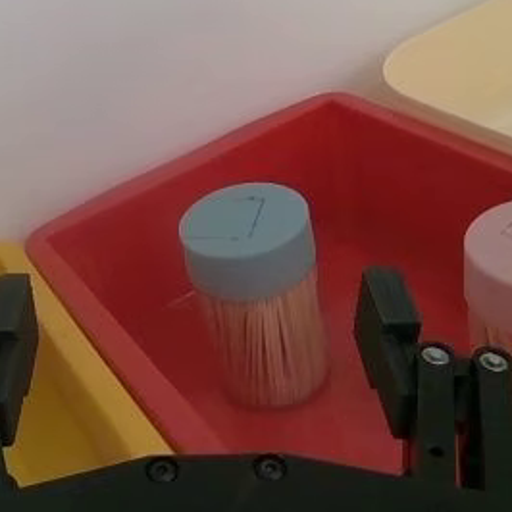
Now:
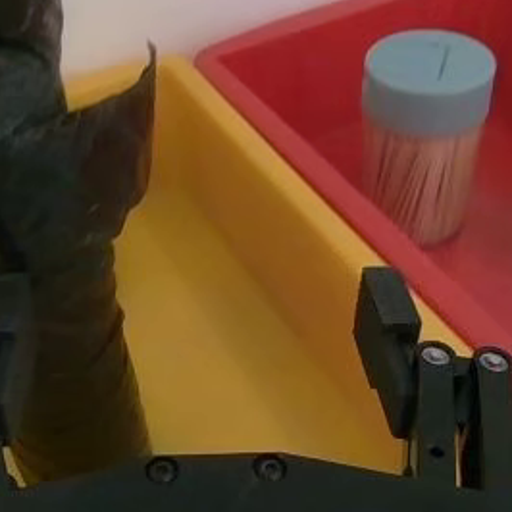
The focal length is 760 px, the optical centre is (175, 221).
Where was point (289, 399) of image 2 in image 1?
out of view
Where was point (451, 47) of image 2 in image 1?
[266, 199]
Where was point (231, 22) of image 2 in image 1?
[63, 197]
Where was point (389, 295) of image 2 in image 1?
on the gripper
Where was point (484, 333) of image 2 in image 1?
out of view
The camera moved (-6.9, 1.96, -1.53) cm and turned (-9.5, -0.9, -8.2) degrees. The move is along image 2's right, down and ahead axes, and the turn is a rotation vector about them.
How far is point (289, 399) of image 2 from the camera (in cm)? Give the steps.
In image 1: out of view, so can't triangulate
Depth by eye ≈ 28.8 cm
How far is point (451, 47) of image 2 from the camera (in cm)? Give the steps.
In image 1: (266, 199)
Lens distortion: small
With the camera's turn undone = (266, 199) rotated by (9.5, 0.9, 8.2) degrees = (291, 86)
Disparity in x = 291 - 451 = -160 px
Pixels from centre = 291 - 175 = 116 px
Depth = (focal length × move right - pixels from centre × move ahead) / disparity = (760 × (-6.9) - 116 × (-1.53)) / (-160) = (-5244 - (-177.48)) / (-160) = -5066.52 / (-160) = 31.7 cm
